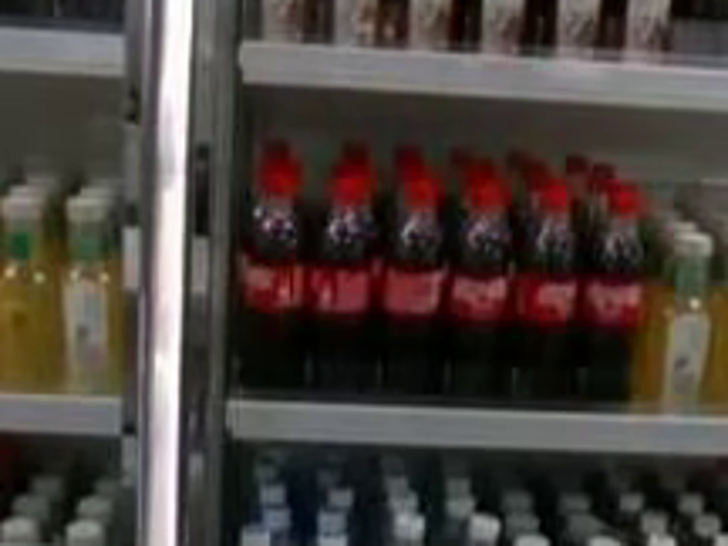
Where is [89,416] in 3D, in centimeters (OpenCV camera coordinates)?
(-28.0, 14.6, 112.2)

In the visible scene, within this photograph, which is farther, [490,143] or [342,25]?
[490,143]

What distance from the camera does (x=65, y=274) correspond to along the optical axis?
1141 millimetres

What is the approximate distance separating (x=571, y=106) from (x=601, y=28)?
11.18 inches

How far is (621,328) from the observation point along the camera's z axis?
117.7cm

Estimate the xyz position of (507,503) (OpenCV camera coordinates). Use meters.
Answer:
(0.170, 0.275, 1.304)

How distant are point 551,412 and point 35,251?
0.555m

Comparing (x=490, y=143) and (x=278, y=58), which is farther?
(x=490, y=143)

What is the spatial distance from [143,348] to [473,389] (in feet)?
1.183

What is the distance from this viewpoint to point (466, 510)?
4.056ft

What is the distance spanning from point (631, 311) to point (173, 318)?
481 mm

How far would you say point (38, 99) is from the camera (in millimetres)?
1428

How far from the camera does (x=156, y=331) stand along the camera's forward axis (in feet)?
3.316

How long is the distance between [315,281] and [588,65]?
345mm

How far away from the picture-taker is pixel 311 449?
4.562 feet

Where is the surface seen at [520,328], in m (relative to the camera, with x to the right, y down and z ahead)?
(0.165, 0.060, 1.180)

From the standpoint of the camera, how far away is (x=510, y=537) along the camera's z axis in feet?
3.996

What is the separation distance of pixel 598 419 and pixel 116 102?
0.729 m

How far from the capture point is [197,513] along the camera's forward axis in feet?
3.551

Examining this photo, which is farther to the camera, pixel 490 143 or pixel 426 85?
pixel 490 143

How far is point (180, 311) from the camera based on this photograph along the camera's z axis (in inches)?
39.74
